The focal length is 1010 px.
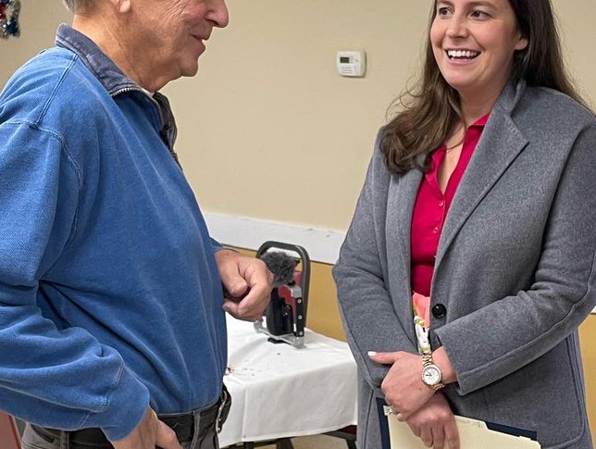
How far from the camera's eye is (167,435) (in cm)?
146

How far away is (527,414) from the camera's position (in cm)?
180

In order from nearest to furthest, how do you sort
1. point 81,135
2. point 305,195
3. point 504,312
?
1. point 81,135
2. point 504,312
3. point 305,195

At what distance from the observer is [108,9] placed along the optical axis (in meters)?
1.53

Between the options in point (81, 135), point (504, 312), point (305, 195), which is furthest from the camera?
point (305, 195)

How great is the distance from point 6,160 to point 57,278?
0.63 ft

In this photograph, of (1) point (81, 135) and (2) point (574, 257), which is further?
(2) point (574, 257)

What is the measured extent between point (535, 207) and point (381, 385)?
0.43 m

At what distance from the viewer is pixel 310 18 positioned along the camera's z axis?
15.3ft

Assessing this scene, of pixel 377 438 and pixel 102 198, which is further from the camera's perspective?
pixel 377 438

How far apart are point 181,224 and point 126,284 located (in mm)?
135

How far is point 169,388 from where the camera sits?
151 centimetres

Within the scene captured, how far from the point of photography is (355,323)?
1.95m

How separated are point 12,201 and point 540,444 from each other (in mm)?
1025

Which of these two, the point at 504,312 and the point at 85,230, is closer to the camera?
the point at 85,230

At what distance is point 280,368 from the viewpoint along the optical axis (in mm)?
2978

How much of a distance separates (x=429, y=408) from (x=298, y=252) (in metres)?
2.39

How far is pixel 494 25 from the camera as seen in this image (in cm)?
185

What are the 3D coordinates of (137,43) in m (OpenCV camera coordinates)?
(-0.24, -0.27, 1.54)

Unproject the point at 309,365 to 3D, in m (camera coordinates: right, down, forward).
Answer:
(0.03, 0.42, 3.00)

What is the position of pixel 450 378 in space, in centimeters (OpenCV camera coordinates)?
(27, 27, 179)

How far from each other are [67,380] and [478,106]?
1.00 metres

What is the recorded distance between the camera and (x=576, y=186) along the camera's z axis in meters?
1.80
